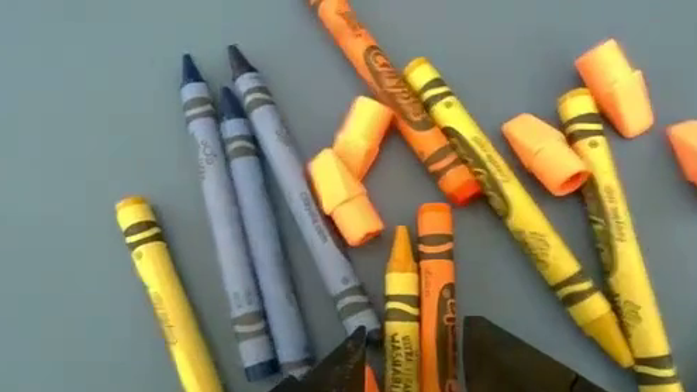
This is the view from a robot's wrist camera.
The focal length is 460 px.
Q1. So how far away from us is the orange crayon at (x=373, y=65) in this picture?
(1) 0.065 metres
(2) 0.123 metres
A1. 2

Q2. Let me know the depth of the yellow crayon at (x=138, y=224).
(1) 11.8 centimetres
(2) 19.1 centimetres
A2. 1

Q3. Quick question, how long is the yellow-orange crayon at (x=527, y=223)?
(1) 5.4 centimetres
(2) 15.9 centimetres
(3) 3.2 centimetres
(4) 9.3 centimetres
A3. 4

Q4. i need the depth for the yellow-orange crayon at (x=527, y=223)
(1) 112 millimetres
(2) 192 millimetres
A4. 1

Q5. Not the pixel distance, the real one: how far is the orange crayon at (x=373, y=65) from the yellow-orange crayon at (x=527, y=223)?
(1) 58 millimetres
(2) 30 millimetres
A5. 1

